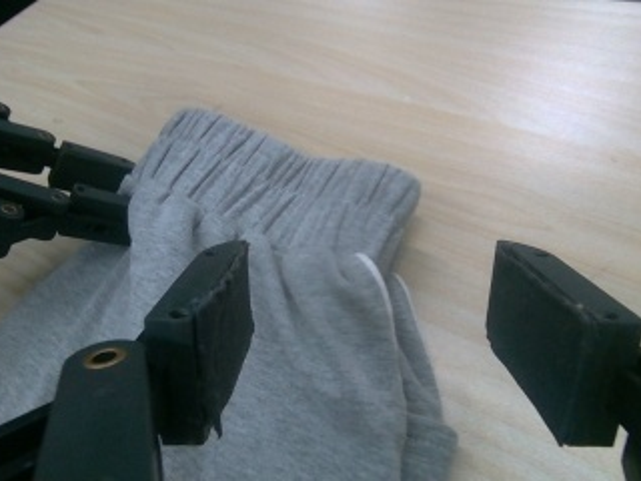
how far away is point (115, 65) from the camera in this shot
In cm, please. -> The camera is 31.8 centimetres from point (115, 65).
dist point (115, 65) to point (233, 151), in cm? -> About 18.5 centimetres.
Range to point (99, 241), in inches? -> Maybe 7.6 inches.
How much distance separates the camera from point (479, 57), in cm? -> 24.7 centimetres or so.
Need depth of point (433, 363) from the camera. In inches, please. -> Roughly 6.3 inches.
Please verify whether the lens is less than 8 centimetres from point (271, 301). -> no
